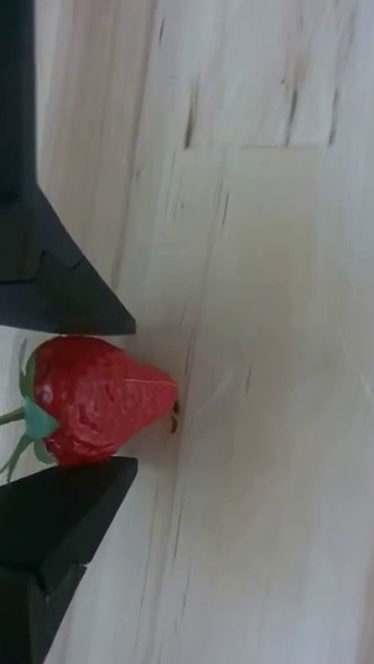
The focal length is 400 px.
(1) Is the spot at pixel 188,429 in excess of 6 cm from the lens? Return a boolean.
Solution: true
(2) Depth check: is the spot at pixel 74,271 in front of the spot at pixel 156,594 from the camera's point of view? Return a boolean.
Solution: true
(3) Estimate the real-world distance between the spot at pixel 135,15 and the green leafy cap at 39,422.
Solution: 11.5 cm
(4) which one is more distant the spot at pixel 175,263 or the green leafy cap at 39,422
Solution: the spot at pixel 175,263
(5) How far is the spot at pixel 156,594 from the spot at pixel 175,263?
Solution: 8.9 cm
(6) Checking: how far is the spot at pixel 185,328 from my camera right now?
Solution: 10.6 cm
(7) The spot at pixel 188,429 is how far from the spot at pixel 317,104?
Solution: 8.5 cm
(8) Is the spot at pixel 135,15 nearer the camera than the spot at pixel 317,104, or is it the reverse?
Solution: the spot at pixel 317,104
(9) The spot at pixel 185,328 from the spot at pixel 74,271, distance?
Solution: 4.1 cm
